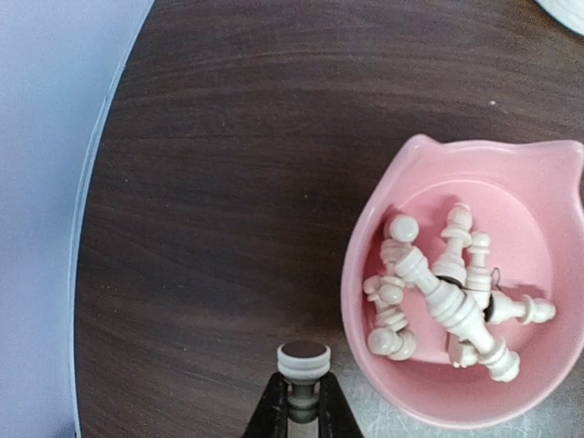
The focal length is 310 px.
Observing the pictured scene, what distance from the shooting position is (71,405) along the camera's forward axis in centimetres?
18.3

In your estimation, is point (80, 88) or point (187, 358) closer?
point (187, 358)

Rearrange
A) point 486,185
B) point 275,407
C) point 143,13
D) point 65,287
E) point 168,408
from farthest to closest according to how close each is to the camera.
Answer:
point 143,13
point 65,287
point 168,408
point 486,185
point 275,407

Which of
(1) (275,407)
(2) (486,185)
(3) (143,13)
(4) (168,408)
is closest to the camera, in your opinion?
(1) (275,407)

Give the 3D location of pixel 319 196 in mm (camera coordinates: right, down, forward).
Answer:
(10, -17, 165)

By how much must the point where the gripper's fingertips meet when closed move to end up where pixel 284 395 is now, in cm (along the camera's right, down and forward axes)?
(-0.6, -0.5, -1.3)

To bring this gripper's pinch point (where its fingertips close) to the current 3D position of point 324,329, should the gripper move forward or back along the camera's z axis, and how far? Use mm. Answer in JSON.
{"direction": "forward", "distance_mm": 64}

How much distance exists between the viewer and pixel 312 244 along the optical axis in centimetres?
16.3

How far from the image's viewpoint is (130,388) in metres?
0.174

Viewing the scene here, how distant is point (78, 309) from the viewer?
18.9 cm

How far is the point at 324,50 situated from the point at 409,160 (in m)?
0.119

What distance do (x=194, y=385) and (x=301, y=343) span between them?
0.117m

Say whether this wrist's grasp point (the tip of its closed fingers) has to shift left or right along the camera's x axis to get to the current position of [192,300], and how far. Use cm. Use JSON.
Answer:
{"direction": "left", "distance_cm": 6.5}

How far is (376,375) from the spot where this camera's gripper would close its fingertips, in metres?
0.037

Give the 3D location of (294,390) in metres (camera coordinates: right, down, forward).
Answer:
(-0.002, 0.049, 0.085)

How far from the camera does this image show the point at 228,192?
0.574ft

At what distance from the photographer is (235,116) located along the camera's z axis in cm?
18.0

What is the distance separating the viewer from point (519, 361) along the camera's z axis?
0.405ft

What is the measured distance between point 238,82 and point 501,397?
0.234m

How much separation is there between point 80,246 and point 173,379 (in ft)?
0.399

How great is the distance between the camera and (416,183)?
13.1 cm

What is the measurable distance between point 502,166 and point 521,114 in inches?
2.67

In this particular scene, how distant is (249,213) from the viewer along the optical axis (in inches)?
6.74

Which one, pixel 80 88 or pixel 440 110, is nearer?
pixel 440 110

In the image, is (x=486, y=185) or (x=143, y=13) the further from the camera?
(x=143, y=13)

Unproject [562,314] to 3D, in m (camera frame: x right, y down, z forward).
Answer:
(0.135, 0.044, 0.115)

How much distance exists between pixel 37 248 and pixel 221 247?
156mm
